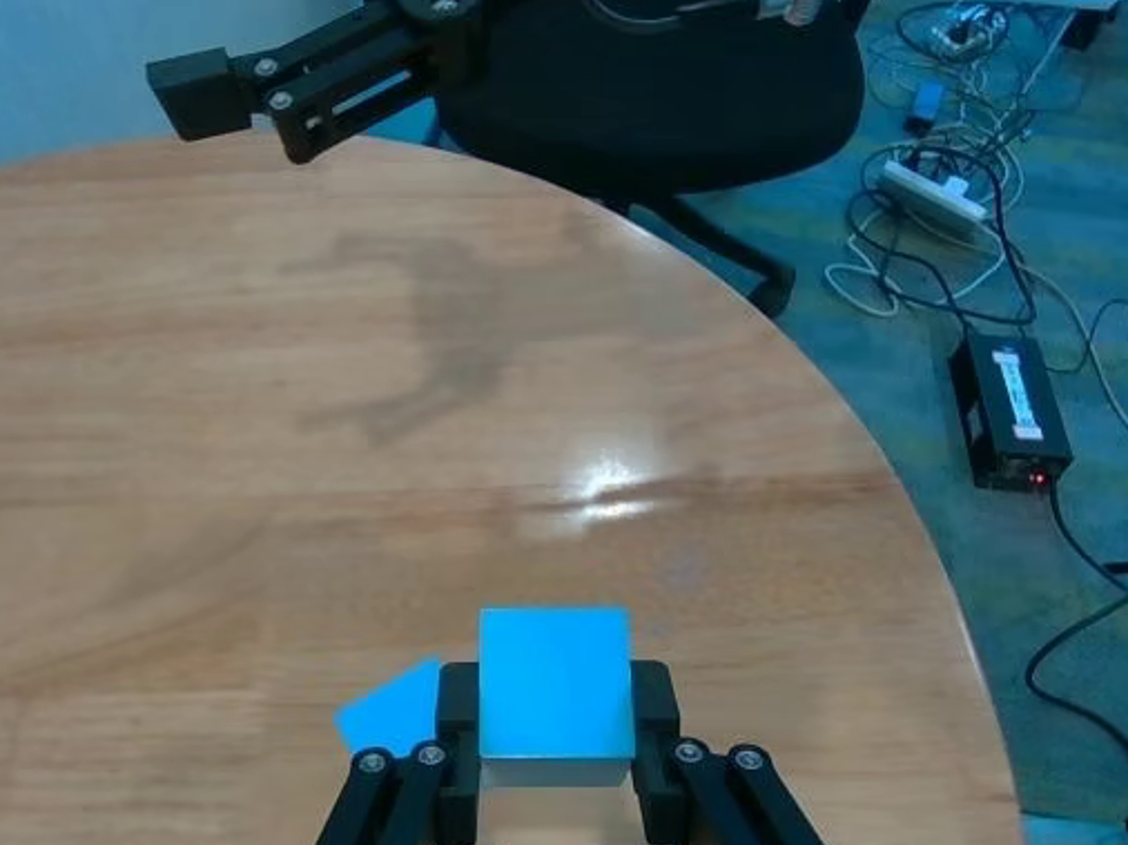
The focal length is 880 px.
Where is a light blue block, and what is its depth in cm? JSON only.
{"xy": [558, 703], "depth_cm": 16.5}
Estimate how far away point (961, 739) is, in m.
0.274
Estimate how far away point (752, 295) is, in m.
1.447
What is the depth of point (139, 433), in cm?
34.9
